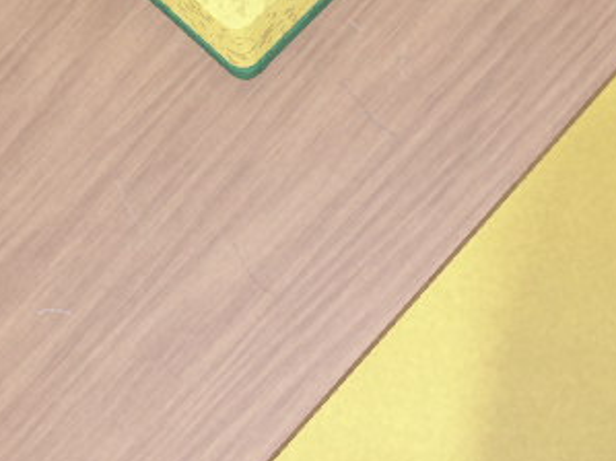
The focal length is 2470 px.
From this vantage point, how far off is the spot at (x=23, y=276)? I need it in inches.

16.1 inches.

Need depth of the spot at (x=223, y=15) from the camera. I need it in inches.

15.3 inches.

Who is nearer to the camera, the spot at (x=289, y=307) or the spot at (x=357, y=410)?

The spot at (x=289, y=307).

Is the gap between the camera and the spot at (x=402, y=250) smaller than 40 inches? Answer yes or no.

Yes.

